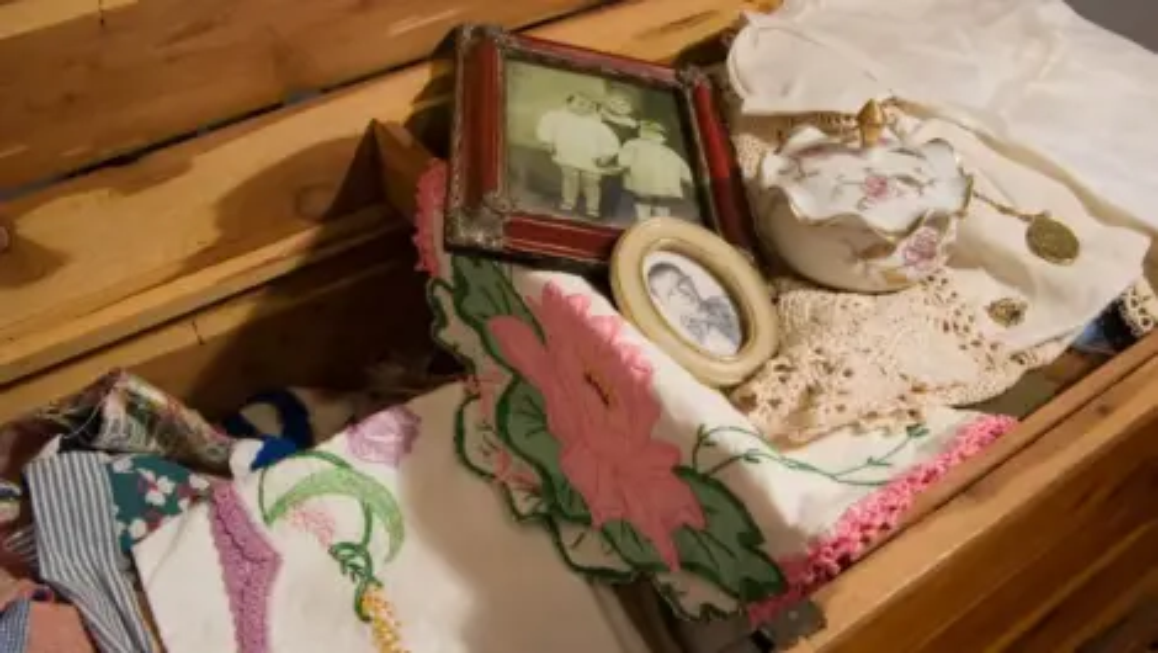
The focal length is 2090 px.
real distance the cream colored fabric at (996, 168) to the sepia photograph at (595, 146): 0.3 m
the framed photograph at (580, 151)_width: 0.2 m
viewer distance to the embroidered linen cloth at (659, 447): 1.2 m
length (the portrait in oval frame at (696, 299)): 0.1 m
